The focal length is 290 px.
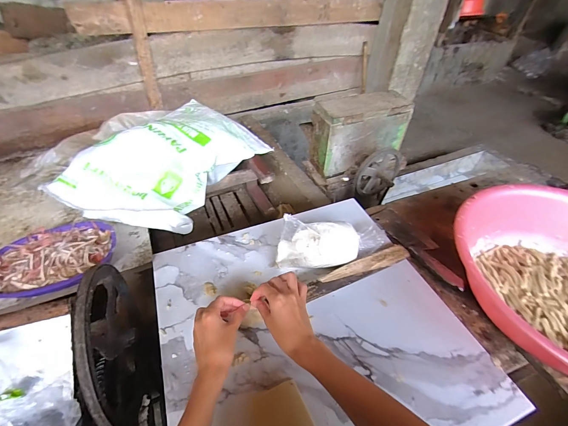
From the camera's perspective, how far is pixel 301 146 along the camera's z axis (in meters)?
1.83

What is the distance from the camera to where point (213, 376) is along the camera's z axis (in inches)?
14.23

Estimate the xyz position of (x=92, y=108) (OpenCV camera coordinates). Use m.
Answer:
(-0.835, -0.458, 1.258)

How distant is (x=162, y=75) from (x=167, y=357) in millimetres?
1265

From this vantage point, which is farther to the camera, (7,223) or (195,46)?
(195,46)

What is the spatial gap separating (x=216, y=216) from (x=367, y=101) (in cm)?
74.5

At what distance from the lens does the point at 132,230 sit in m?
0.93

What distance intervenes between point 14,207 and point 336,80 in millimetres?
1703

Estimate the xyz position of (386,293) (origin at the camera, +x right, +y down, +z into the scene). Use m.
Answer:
(0.195, 0.153, 0.547)

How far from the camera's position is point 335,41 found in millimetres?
1643

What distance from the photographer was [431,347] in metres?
0.49

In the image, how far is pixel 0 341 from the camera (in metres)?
0.43

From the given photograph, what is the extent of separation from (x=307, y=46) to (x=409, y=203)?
1215 mm

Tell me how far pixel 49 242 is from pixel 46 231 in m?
0.06

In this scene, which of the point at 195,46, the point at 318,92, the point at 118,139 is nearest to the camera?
the point at 118,139

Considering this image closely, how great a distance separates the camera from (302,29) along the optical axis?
1.49m

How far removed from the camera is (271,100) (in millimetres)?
1677

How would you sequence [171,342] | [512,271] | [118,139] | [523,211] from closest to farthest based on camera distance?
[171,342]
[512,271]
[523,211]
[118,139]

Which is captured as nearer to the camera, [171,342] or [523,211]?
[171,342]

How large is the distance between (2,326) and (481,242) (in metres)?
0.86

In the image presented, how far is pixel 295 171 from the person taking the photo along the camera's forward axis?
117.3 cm

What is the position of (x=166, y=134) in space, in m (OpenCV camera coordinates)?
(-0.400, -0.266, 0.978)

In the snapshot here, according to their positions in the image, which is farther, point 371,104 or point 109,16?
point 109,16
